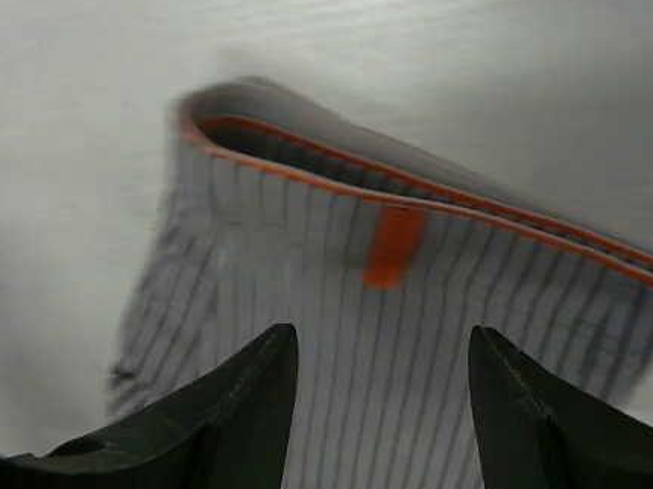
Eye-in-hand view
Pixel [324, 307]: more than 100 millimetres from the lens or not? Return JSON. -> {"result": true}
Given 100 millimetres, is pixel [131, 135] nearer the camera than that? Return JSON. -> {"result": false}
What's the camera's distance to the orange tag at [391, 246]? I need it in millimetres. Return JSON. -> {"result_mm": 179}
